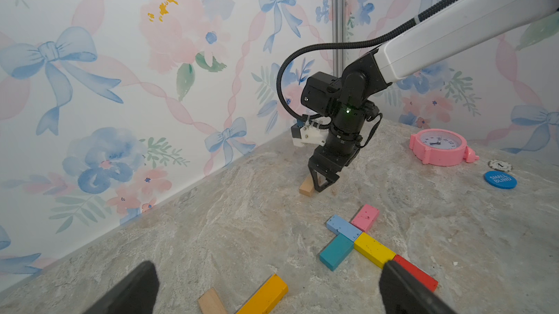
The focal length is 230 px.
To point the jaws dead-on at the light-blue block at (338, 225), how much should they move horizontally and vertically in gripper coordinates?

right: 13.0cm and down: 25.2cm

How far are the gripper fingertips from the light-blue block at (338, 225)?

38.7cm

